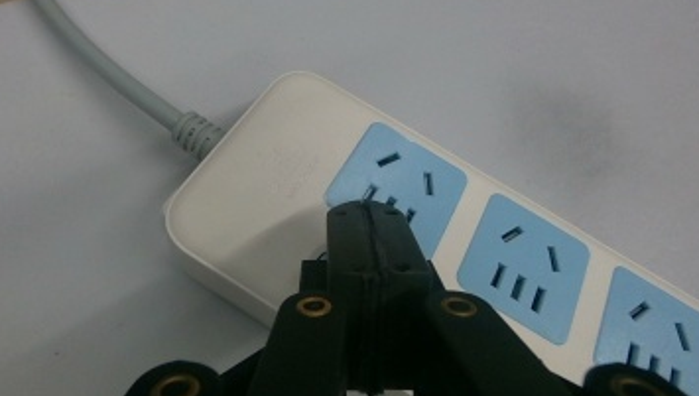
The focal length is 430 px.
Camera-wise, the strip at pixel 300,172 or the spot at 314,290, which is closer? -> spot at 314,290
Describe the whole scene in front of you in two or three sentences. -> A white power strip with light blue socket panels lies diagonally on a plain, pale surface, with a grey cord coming out of one end. My black gripper reaches in from the bottom of the view, with its fingers closed together in front of the strip.
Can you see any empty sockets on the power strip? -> Yes, there are empty sockets.
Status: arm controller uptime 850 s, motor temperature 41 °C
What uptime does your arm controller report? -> The arm controller reports an uptime of 850 s.
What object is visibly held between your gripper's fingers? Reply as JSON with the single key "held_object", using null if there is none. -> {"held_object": null}
